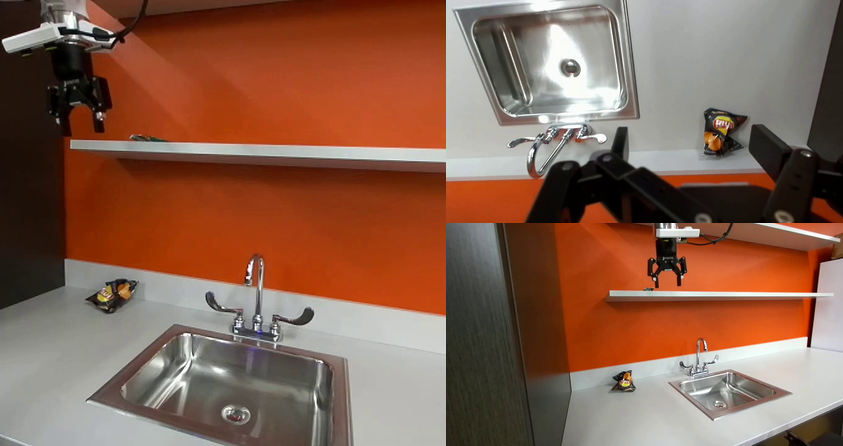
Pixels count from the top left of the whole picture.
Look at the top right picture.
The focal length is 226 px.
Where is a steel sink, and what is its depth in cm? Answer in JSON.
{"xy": [631, 102], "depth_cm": 70.0}
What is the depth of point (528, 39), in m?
0.739
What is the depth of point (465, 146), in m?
0.818
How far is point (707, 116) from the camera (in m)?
0.684
